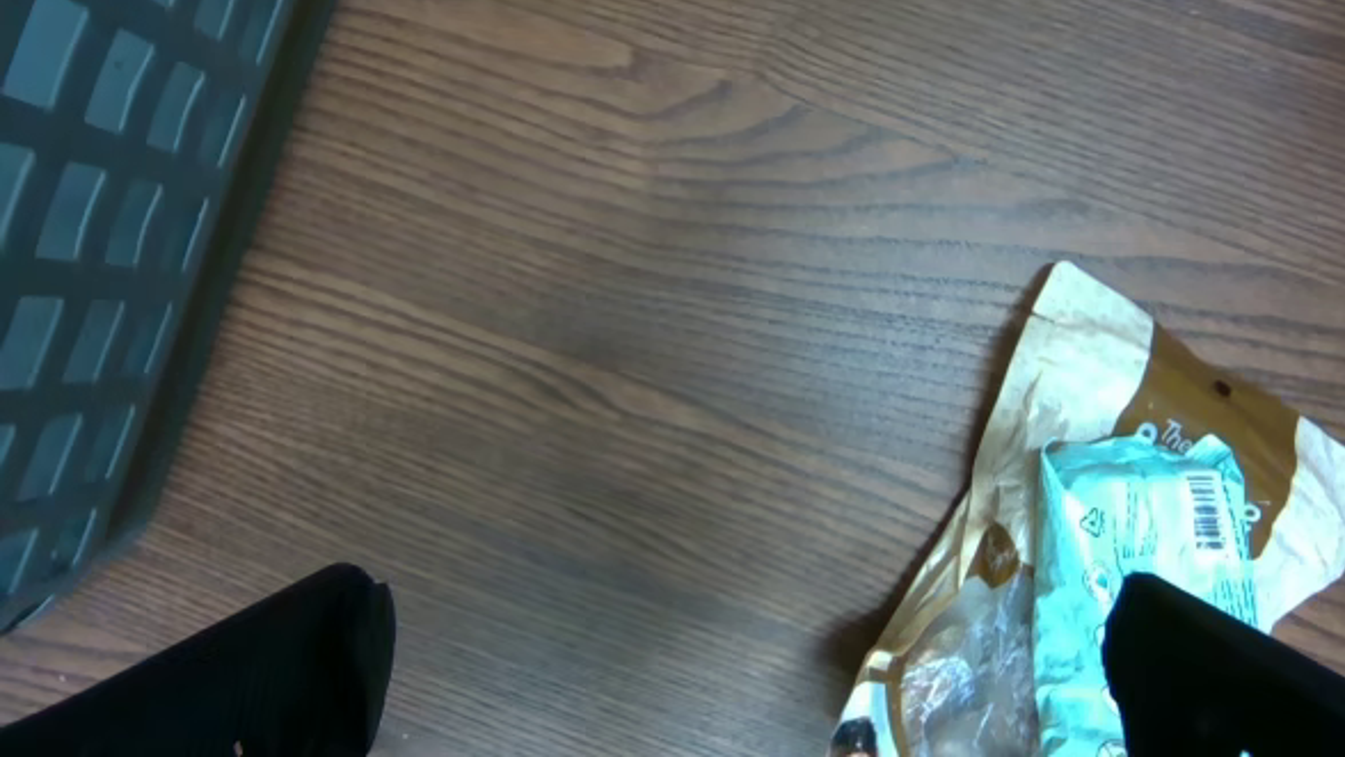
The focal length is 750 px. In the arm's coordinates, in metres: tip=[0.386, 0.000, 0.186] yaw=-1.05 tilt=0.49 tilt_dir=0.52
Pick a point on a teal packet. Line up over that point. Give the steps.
Teal packet: pixel (1140, 504)
Going straight down, the gripper lands at: (729, 451)
Gap right in the picture ≈ 0.132 m
Gap up in the picture ≈ -0.011 m
Picture right, in the arm's axes = (cos(yaw), sin(yaw)) = (cos(-1.05), sin(-1.05)) = (0.498, -0.867)
Picture up, in the arm's axes = (-sin(yaw), cos(yaw)) = (0.867, 0.498)
Move = gap right · picture right + gap up · picture up = 0.132 · (0.498, -0.867) + (-0.011) · (0.867, 0.498) = (0.056, -0.120) m
New position = tip + move = (0.386, 0.000) + (0.056, -0.120) = (0.442, -0.120) m
Distance to move = √(0.056² + (-0.120)²) = 0.132 m
Already lined up (within 0.02 m)? 0.132 ≥ 0.02, so no
